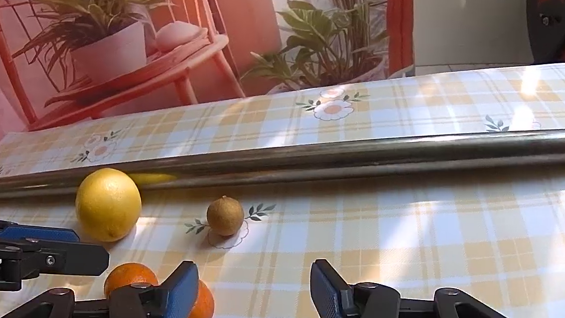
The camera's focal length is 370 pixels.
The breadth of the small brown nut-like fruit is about 26 millimetres.
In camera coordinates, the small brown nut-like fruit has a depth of 257 millimetres.
